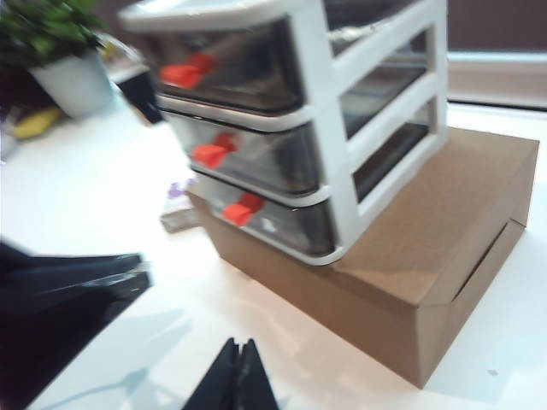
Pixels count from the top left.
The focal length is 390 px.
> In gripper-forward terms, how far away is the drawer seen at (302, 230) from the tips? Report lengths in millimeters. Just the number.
130
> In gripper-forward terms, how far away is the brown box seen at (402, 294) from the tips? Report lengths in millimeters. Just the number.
94
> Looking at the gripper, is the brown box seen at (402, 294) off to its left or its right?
right
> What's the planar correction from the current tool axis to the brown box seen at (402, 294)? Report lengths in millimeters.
right by 74, down by 71
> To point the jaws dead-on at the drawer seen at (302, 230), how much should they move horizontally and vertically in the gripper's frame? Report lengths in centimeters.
right by 2.1, down by 5.5
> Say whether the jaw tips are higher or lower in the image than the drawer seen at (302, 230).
lower
